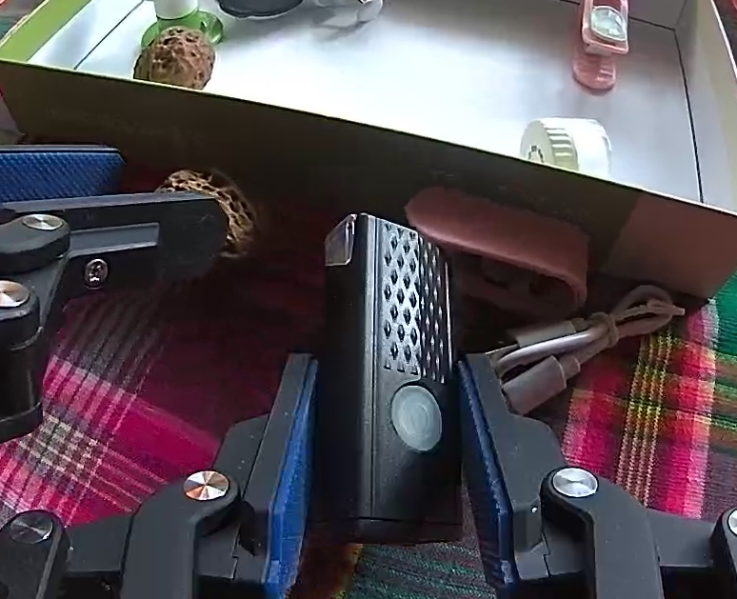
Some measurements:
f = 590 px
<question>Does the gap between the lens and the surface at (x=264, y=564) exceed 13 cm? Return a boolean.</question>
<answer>false</answer>
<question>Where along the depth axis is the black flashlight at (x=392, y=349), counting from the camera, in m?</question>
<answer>0.109 m from the camera.</answer>
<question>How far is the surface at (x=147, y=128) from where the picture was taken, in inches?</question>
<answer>6.2 in or so.</answer>
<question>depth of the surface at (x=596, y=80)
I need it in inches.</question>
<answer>Somewhere near 7.6 in.</answer>
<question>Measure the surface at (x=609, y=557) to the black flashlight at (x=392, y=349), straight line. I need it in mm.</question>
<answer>Roughly 56 mm in a straight line.</answer>
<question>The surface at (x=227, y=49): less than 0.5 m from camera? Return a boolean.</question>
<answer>true</answer>
